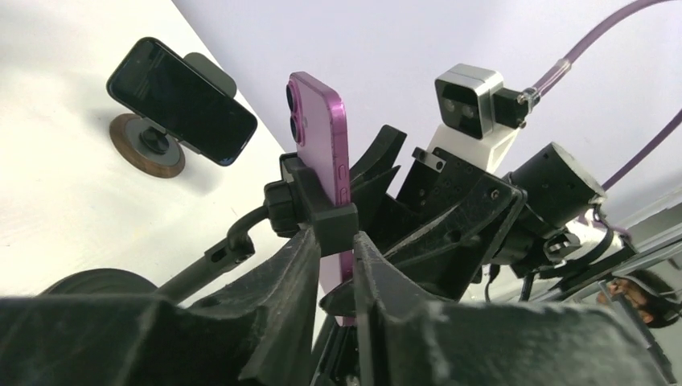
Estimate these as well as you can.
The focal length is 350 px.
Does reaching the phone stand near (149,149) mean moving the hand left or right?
left
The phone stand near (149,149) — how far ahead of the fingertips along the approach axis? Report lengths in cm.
21.9
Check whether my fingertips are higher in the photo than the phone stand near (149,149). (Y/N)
N
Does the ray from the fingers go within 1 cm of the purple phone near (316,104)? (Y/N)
N
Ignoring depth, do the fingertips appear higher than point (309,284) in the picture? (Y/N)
Y
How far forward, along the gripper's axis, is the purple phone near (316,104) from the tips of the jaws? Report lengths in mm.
58
